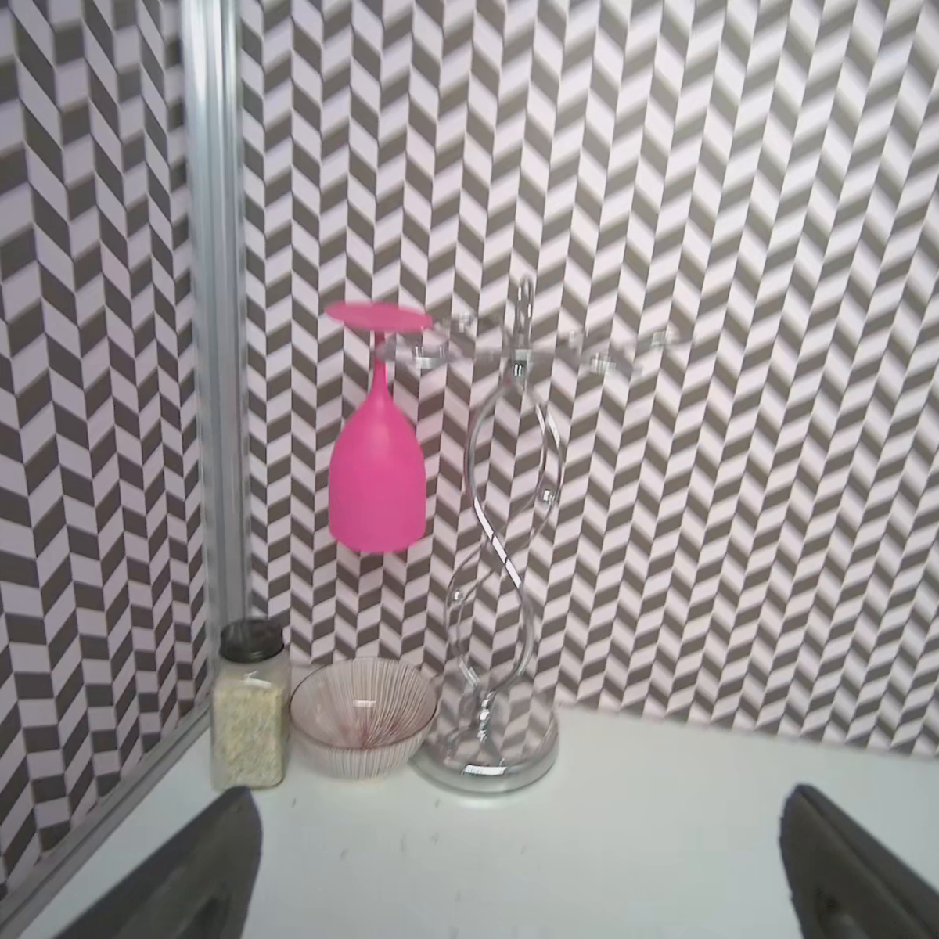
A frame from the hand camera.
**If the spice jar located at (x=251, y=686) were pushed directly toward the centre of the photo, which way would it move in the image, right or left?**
right

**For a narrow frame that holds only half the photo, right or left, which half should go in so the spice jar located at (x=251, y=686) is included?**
left

